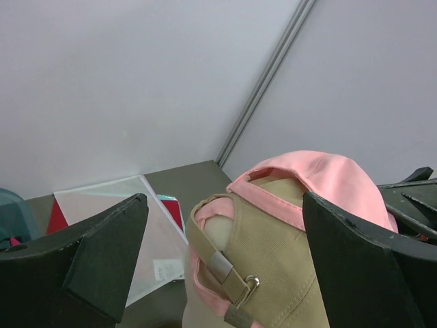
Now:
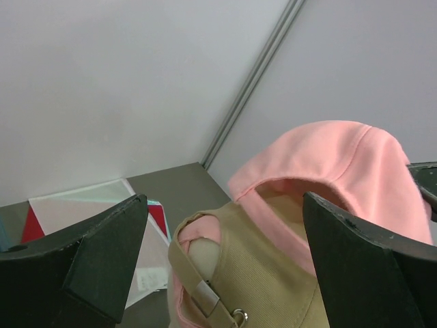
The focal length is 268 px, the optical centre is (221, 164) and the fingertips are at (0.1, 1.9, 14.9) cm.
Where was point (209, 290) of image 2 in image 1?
[224, 259]
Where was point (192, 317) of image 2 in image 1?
[208, 284]
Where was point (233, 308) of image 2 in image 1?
[246, 275]
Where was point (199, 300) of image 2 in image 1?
[214, 269]
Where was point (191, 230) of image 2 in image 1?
[207, 210]
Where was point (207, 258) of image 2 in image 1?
[222, 232]
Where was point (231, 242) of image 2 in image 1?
[243, 218]
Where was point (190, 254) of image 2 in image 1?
[205, 230]
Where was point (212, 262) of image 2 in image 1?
[225, 235]
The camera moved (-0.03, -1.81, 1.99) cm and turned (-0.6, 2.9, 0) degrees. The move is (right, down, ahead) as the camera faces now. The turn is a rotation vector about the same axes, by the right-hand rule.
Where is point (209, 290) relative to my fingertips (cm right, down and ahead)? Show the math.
Match in image 1: (224, 259)
Lens distortion: small
Without the rotation = (224, 259) rotated by (0.6, -2.9, 0) degrees = (210, 256)
Disparity in y = 256 - 290 = -34 px
Pixels from centre = 256 - 164 = 92 px
Depth = (focal length * move down - pixels from centre * move ahead) / disparity = (268 * (-1.81) - 92 * 1.99) / (-34) = (-485.08 - 183.08) / (-34) = -668.16 / (-34) = 19.7 cm
Right of the camera = (x - centre x) * depth / focal length = (209 - 221) * 19.7 / 268 = -0.9 cm
Down from the camera = (y - centre y) * depth / focal length = (290 - 164) * 19.7 / 268 = 9.3 cm
From the fingertips = (right, down, depth) - fingertips = (-0.9, 9.3, 19.7) - (0.1, 1.9, 14.9) = (-1.0, 7.4, 4.8) cm
If I closed now, would that point be between the fingertips? no
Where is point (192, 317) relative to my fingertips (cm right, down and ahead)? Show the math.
Match in image 1: (208, 284)
Lens distortion: small
Without the rotation = (208, 284) rotated by (0.6, -2.9, 0) degrees = (194, 281)
Disparity in y = 281 - 317 = -36 px
Pixels from centre = 281 - 164 = 117 px
Depth = (focal length * move down - pixels from centre * move ahead) / disparity = (268 * (-1.81) - 117 * 1.99) / (-36) = (-485.08 - 232.83) / (-36) = -717.91 / (-36) = 19.9 cm
Right of the camera = (x - centre x) * depth / focal length = (192 - 221) * 19.9 / 268 = -2.2 cm
Down from the camera = (y - centre y) * depth / focal length = (317 - 164) * 19.9 / 268 = 11.4 cm
From the fingertips = (right, down, depth) - fingertips = (-2.2, 11.4, 19.9) - (0.1, 1.9, 14.9) = (-2.3, 9.5, 5.0) cm
If I closed now, would that point be between the fingertips? no
